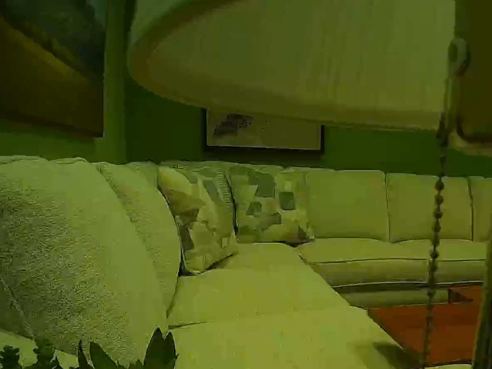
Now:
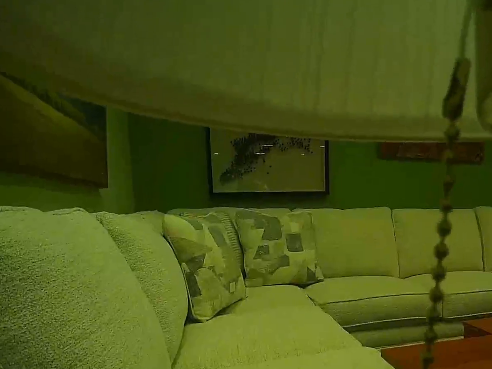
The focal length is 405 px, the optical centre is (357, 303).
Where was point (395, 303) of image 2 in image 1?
[384, 267]
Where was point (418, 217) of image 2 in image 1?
[412, 183]
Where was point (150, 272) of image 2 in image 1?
[147, 223]
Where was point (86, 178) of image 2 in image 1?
[83, 127]
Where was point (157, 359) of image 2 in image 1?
[154, 307]
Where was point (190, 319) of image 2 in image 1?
[183, 271]
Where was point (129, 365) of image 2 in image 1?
[132, 311]
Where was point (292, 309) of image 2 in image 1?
[282, 266]
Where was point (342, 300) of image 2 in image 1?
[333, 261]
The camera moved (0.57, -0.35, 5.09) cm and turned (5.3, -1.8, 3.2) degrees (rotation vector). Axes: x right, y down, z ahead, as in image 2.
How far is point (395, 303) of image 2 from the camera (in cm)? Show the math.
Same point in image 1: (384, 267)
Lens distortion: small
Without the rotation = (384, 267) rotated by (-5.3, 1.8, -3.2) degrees = (396, 303)
Disparity in x = 396 - 395 = 1 px, too small to triangulate
Depth by eye: about 197.9 cm
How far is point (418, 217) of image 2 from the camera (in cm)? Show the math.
Same point in image 1: (412, 183)
Lens distortion: small
Without the rotation = (412, 183) rotated by (-5.3, 1.8, -3.2) degrees = (418, 219)
Disparity in y = 219 - 217 = 2 px, too small to triangulate
Depth by eye: about 251.0 cm
